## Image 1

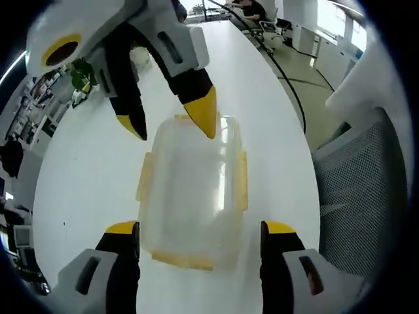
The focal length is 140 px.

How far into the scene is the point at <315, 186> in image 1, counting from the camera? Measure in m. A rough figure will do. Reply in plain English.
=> The depth of the point at <315, 186> in image 1 is 0.18 meters.
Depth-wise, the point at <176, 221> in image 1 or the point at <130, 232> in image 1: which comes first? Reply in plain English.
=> When the point at <176, 221> in image 1 and the point at <130, 232> in image 1 are compared by distance to the camera, the closer is the point at <130, 232> in image 1.
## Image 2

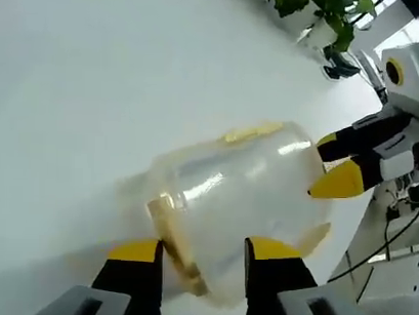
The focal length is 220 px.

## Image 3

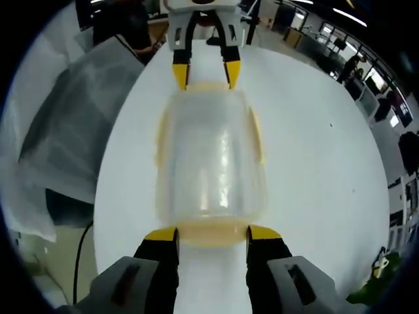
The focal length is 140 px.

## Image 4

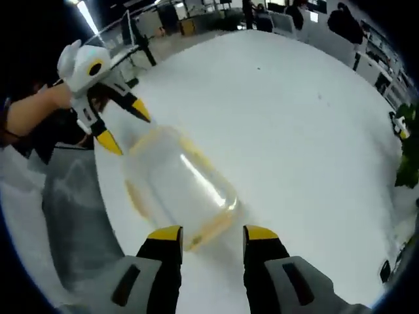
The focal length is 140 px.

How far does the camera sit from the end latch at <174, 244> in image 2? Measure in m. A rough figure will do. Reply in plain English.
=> By my estimate, the end latch at <174, 244> in image 2 is 0.11 meters from the camera.
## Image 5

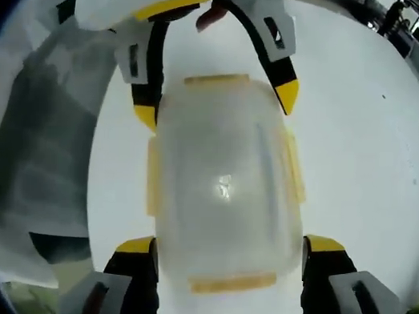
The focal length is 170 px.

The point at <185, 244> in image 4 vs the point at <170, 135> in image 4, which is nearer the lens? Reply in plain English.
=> Of the two, the point at <185, 244> in image 4 and the point at <170, 135> in image 4, the one nearest the camera is the point at <185, 244> in image 4.
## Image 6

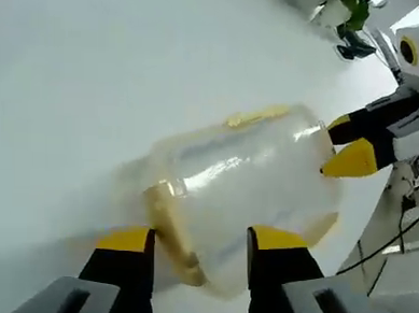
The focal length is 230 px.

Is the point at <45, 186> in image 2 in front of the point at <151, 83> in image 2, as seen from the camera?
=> Yes.
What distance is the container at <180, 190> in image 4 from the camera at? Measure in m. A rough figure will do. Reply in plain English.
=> From the lens, the container at <180, 190> in image 4 is about 0.24 meters away.
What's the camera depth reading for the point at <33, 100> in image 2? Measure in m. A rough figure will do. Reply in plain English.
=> The depth of the point at <33, 100> in image 2 is 0.15 meters.
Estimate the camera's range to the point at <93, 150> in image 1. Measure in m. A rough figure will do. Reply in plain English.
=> The point at <93, 150> in image 1 is at a depth of 0.29 meters.
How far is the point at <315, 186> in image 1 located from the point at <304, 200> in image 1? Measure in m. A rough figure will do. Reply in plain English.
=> The real-world distance between the point at <315, 186> in image 1 and the point at <304, 200> in image 1 is approximately 0.04 meters.
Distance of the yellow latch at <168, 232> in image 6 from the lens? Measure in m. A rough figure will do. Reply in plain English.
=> The yellow latch at <168, 232> in image 6 appears at a camera distance of 0.12 meters.
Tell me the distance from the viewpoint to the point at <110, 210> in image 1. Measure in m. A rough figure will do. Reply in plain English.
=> The depth of the point at <110, 210> in image 1 is 0.21 meters.
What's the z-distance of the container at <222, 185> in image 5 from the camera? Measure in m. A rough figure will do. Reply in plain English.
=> The camera sees the container at <222, 185> in image 5 at a depth of 0.14 meters.
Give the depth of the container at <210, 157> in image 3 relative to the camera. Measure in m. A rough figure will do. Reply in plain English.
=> The z-distance from the camera to the container at <210, 157> in image 3 is 0.21 meters.
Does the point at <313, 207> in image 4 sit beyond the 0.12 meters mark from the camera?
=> Yes.
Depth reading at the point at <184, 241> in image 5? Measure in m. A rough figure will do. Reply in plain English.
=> The depth of the point at <184, 241> in image 5 is 0.12 meters.
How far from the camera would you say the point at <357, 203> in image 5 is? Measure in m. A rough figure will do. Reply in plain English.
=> Relative to the camera, the point at <357, 203> in image 5 sits at a depth of 0.16 meters.
